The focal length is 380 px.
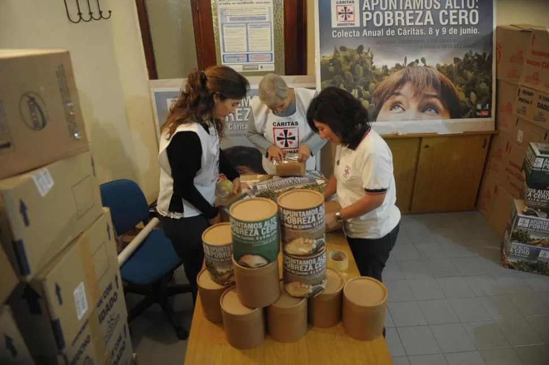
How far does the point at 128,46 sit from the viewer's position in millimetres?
3090

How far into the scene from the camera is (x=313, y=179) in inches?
87.1

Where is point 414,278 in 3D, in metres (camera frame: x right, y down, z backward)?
(1.00, 0.69, -2.73)

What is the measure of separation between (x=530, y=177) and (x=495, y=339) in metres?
1.08

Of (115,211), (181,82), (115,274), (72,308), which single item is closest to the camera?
(72,308)

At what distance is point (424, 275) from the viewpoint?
276cm

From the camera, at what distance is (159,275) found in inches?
84.5

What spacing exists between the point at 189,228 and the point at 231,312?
0.67 m

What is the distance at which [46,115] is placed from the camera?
994 mm

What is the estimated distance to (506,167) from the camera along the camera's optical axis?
3170 millimetres

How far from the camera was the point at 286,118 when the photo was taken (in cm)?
253

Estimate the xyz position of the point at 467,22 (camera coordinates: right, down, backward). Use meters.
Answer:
(1.60, -1.32, -3.13)

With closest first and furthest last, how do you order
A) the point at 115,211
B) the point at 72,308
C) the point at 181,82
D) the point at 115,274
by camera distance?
the point at 72,308
the point at 115,274
the point at 115,211
the point at 181,82

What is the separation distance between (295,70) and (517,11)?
6.19 feet

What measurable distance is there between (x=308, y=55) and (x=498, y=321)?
247 centimetres

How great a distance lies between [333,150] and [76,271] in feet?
8.38

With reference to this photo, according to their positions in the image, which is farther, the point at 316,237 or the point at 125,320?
the point at 125,320

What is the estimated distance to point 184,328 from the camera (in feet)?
7.61

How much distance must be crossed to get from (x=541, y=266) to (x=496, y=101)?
4.58ft

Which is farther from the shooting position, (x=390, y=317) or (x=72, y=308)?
(x=390, y=317)

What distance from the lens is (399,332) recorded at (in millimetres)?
2271

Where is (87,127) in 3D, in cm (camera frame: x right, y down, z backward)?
(-127, -37, -258)

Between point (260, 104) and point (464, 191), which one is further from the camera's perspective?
point (464, 191)
